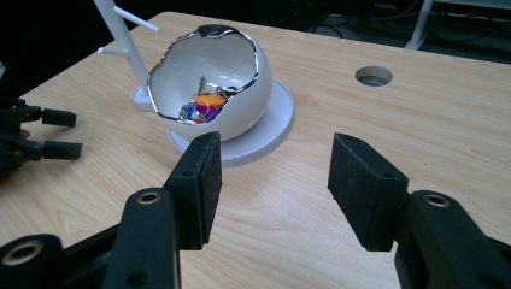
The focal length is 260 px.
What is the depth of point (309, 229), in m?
0.24
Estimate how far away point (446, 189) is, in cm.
24.5
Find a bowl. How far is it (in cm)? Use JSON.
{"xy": [210, 76], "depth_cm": 34.7}
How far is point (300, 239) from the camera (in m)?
0.24
